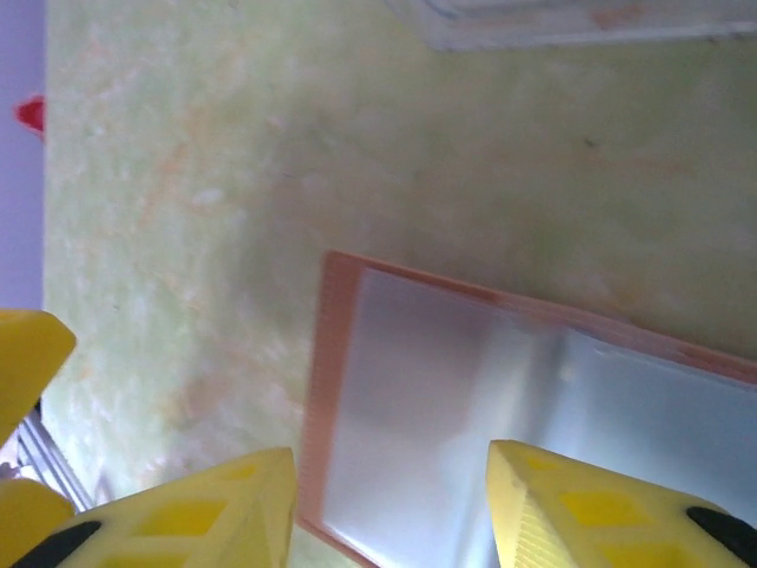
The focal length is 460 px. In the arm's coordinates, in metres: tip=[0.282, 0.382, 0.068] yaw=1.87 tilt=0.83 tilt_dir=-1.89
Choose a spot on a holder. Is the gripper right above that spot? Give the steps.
Holder: pixel (402, 401)
Spot straight below the gripper: (497, 416)
Offset right in the picture ≈ -0.029 m
Offset up in the picture ≈ 0.002 m
Picture right, in the arm's axes = (cos(yaw), sin(yaw)) = (cos(1.87), sin(1.87)) = (-0.295, 0.956)
Picture up, in the arm's axes = (-sin(yaw), cos(yaw)) = (-0.956, -0.295)
Move = offset right · picture right + offset up · picture up = -0.029 · (-0.295, 0.956) + 0.002 · (-0.956, -0.295) = (0.007, -0.028) m
Goal = tip + move = (0.282, 0.382) + (0.007, -0.028) = (0.289, 0.354) m
Distance to move = √(0.007² + (-0.028)²) = 0.029 m
Lined up (within 0.02 m)? 0.029 ≥ 0.02, so no
